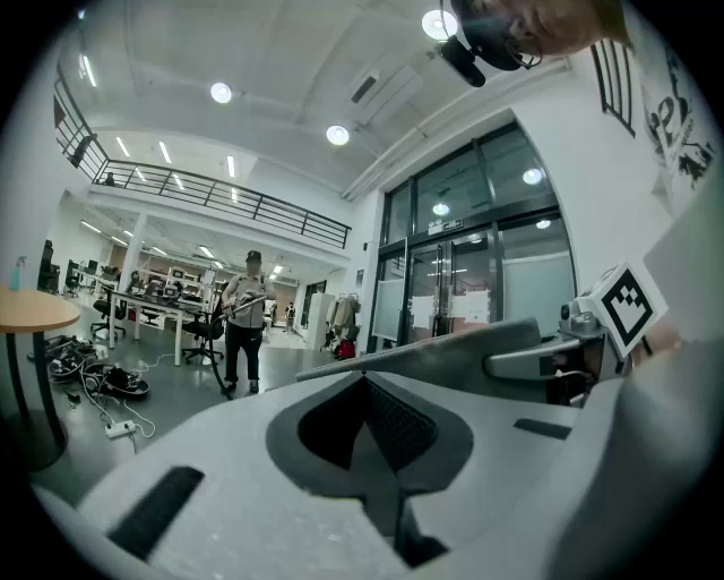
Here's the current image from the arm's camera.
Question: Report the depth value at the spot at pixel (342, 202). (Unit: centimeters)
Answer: The estimated depth of the spot at pixel (342, 202) from the camera is 536.6 cm.

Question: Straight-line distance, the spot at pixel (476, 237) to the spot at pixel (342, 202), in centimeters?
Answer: The distance separating the spot at pixel (476, 237) and the spot at pixel (342, 202) is roughly 444.0 cm.

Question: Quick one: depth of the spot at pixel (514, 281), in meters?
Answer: The camera is separated from the spot at pixel (514, 281) by 1.854 m.

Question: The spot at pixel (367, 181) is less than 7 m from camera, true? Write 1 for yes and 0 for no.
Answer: 1

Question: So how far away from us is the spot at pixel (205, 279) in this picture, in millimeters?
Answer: The spot at pixel (205, 279) lies at roughly 3010 mm from the camera.

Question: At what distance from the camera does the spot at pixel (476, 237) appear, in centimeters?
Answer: Relative to the camera, the spot at pixel (476, 237) sits at a depth of 235.8 cm.

